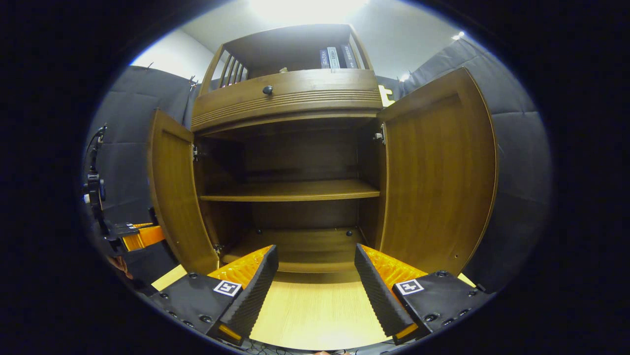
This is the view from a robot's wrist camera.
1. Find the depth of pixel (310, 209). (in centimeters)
76.0cm
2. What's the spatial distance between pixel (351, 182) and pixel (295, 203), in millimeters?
326mm
